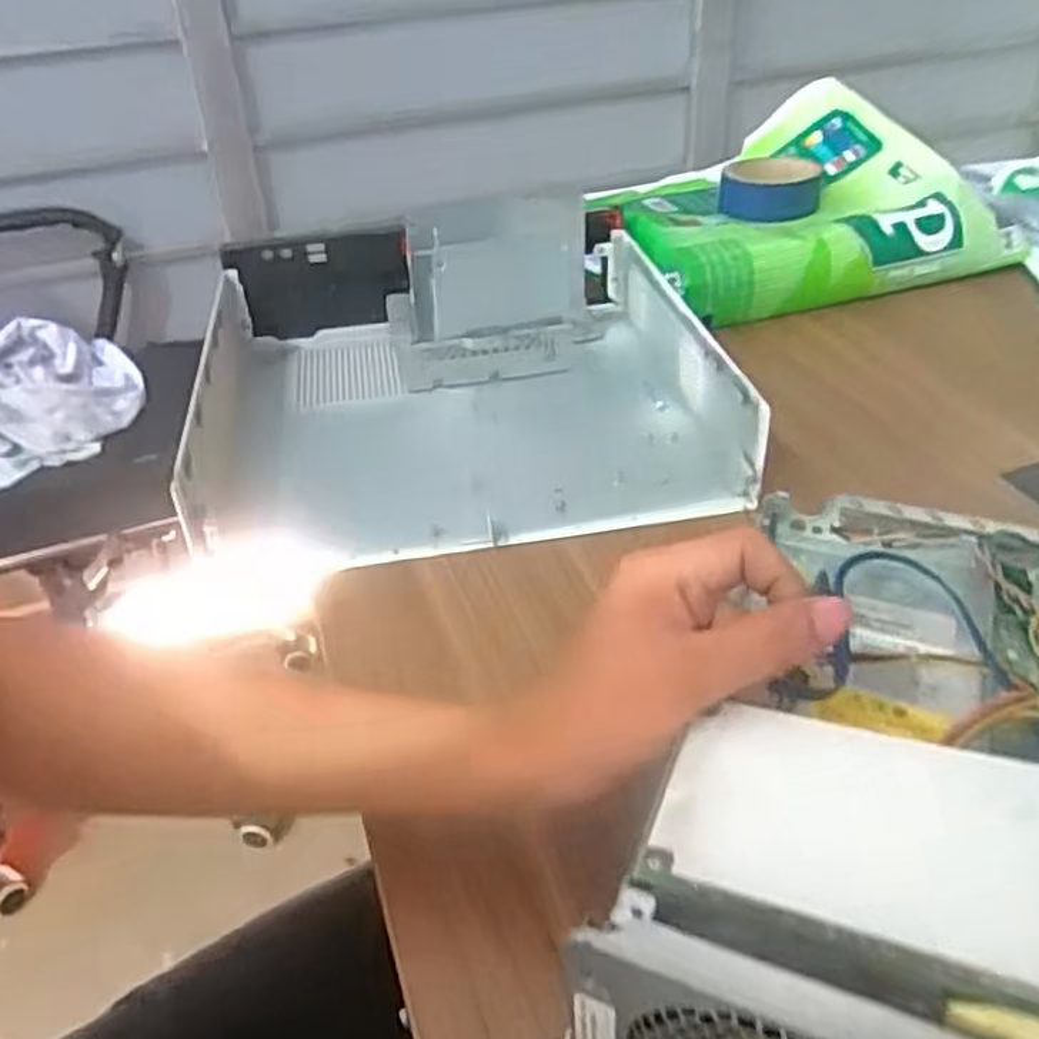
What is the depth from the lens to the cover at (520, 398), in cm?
65.4
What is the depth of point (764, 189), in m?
0.802
